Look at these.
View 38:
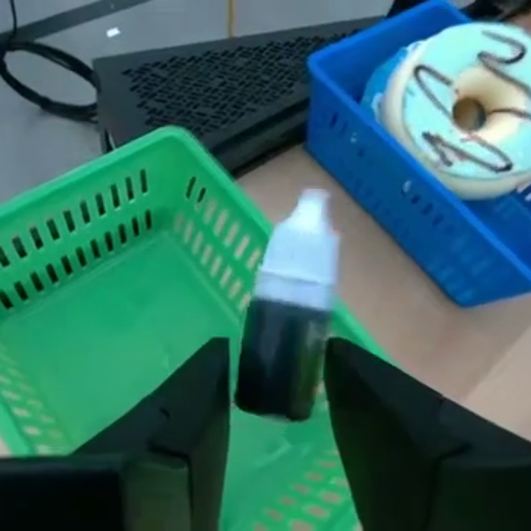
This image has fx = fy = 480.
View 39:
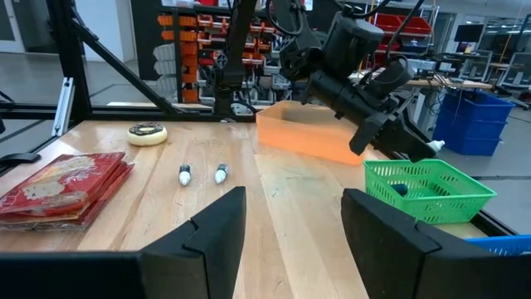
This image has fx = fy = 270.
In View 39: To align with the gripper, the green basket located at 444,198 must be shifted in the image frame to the left.
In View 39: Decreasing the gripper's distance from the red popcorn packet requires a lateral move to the left.
